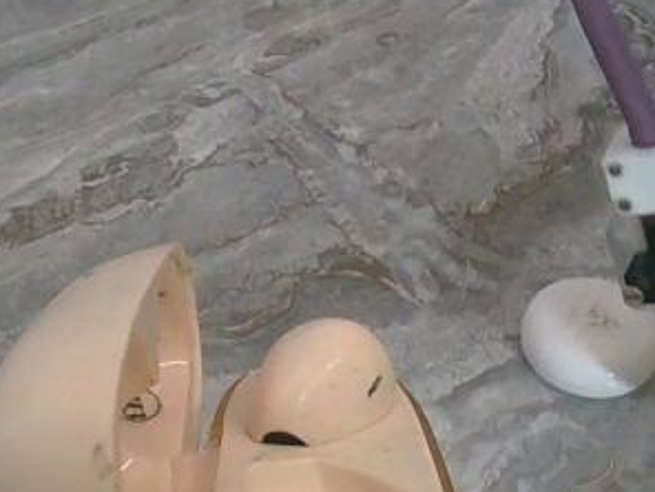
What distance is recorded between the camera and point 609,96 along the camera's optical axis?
441 mm

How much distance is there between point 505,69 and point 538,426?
22.4 centimetres

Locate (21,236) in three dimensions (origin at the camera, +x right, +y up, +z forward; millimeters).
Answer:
(-137, 4, 386)

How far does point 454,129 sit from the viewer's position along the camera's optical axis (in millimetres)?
427

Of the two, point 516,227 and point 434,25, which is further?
point 434,25

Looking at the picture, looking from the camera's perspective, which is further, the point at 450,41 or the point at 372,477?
the point at 450,41

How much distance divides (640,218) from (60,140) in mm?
319

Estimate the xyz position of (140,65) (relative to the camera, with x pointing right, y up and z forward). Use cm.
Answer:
(-10.3, 9.9, 48.4)

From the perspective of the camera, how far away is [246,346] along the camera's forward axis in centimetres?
33.3

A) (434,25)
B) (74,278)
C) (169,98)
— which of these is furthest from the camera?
(434,25)

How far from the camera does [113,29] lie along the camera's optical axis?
0.512 metres

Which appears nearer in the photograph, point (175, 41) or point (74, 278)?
point (74, 278)

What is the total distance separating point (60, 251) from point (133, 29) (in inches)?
7.29

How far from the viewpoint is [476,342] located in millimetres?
330

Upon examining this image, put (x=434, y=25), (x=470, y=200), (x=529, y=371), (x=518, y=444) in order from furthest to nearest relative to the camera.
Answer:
(x=434, y=25)
(x=470, y=200)
(x=529, y=371)
(x=518, y=444)

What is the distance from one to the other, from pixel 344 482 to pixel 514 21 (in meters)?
0.460

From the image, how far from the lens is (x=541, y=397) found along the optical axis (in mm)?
310

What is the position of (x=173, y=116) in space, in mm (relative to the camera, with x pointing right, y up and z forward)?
(-79, 66, 447)

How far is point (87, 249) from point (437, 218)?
0.502 ft

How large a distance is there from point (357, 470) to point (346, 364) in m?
0.014

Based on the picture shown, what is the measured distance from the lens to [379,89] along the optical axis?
455mm

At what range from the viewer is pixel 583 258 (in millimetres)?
360

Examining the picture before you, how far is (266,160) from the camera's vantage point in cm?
41.7
